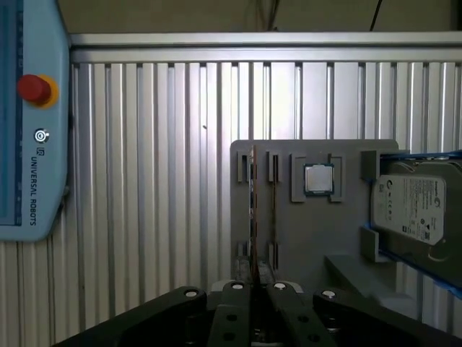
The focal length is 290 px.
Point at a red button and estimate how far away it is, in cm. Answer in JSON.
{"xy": [34, 90], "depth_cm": 29.8}
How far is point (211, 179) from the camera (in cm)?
35.7
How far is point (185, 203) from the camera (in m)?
0.358
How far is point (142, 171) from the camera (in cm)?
35.8
